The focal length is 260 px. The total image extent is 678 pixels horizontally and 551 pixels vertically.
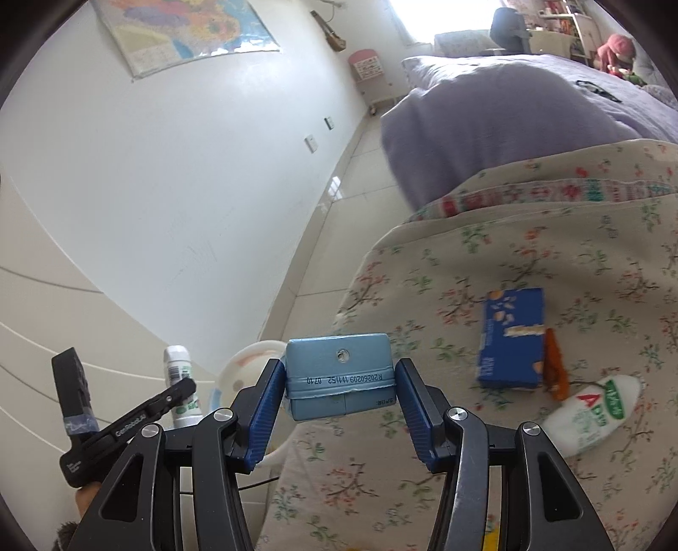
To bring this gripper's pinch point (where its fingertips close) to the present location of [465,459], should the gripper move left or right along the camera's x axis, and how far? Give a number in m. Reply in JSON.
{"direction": "right", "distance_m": 0.031}

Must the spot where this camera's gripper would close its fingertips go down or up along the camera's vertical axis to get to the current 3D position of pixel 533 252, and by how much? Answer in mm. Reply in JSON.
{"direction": "up", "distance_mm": 76}

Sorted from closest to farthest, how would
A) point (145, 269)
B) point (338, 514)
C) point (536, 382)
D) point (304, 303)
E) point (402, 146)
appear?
point (536, 382)
point (338, 514)
point (402, 146)
point (145, 269)
point (304, 303)

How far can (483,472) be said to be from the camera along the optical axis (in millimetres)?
46

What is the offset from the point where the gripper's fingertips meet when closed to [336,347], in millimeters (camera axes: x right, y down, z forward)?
(-3, -15, -19)

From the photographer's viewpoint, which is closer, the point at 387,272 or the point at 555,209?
the point at 555,209

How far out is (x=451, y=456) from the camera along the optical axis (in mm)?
60

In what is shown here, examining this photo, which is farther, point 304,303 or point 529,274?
point 304,303

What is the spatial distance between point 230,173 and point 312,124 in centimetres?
74.4

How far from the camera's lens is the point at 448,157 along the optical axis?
0.21 meters

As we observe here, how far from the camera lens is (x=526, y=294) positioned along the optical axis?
19.6cm

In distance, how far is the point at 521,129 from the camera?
0.15 m

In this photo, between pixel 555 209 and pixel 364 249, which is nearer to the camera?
pixel 555 209

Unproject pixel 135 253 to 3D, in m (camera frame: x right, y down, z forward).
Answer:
(-0.440, -0.096, 0.429)

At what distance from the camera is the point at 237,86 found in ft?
2.27

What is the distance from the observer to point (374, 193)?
1.13 m

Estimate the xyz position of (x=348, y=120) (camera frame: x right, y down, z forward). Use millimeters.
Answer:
(59, -1346, 1658)

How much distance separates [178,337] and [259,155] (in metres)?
0.67

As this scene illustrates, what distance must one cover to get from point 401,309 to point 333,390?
0.20 m

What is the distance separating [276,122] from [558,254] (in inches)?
44.02

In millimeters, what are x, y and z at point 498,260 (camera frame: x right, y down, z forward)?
(148, -35, 212)

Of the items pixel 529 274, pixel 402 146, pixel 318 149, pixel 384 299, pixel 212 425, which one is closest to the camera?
pixel 212 425

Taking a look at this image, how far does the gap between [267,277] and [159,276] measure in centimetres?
37.1

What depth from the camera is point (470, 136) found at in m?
0.18

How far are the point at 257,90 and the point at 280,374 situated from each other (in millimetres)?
1171

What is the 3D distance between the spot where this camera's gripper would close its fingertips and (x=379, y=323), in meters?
0.17

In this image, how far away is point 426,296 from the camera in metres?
0.28
